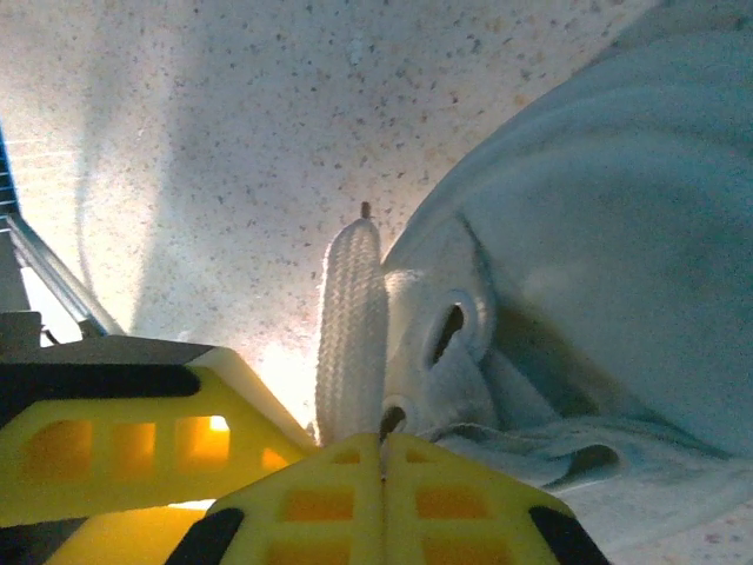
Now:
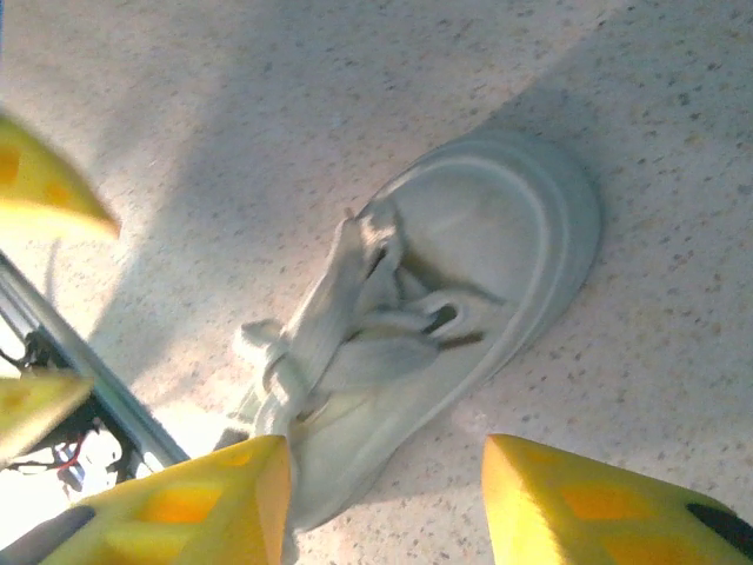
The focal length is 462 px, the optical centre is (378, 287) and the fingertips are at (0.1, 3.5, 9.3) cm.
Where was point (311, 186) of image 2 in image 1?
[331, 159]
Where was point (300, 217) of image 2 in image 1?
[324, 203]
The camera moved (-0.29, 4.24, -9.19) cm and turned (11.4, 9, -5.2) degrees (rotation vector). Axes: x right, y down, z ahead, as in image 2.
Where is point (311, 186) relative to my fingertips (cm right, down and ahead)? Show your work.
In image 1: (331, 159)
Lens distortion: small
With the camera's turn undone = (331, 159) rotated by (-11.4, -9, 5.2) degrees = (266, 245)
Parallax in y = 245 - 186 = 59 px
Pixels from centre = 245 - 287 = -42 px
Depth = (focal length * move down - pixels from centre * move ahead) / parallax = (462 * 4.24 - (-42) * (-9.19)) / 59 = (1958.88 - 385.98) / 59 = 1572.9 / 59 = 26.7 cm
Right of the camera = (x - centre x) * depth / focal length = (311 - 378) * 26.7 / 462 = -3.9 cm
Down from the camera = (y - centre y) * depth / focal length = (186 - 287) * 26.7 / 462 = -5.8 cm
Offset = (right, down, depth) - fingertips = (-3.9, -5.8, 26.7) - (0.1, 3.5, 9.3) = (-4.0, -9.3, 17.4) cm
Would closing now pinch that exact spot? no
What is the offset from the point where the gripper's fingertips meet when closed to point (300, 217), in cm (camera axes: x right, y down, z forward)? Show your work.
In image 1: (324, 203)
Lens distortion: small
With the camera's turn undone = (324, 203) rotated by (-11.4, -9, 5.2) degrees = (254, 287)
Parallax in y = 287 - 217 = 70 px
Pixels from centre = 287 - 287 = 0 px
Depth = (focal length * move down - pixels from centre * move ahead) / parallax = (462 * 4.24 - 0 * (-9.19)) / 70 = (1958.88 - 0) / 70 = 1958.88 / 70 = 28.0 cm
Right of the camera = (x - centre x) * depth / focal length = (300 - 378) * 28.0 / 462 = -4.7 cm
Down from the camera = (y - centre y) * depth / focal length = (217 - 287) * 28.0 / 462 = -4.2 cm
Offset = (right, down, depth) - fingertips = (-4.7, -4.2, 28.0) - (0.1, 3.5, 9.3) = (-4.8, -7.7, 18.7) cm
Would closing now pinch that exact spot? no
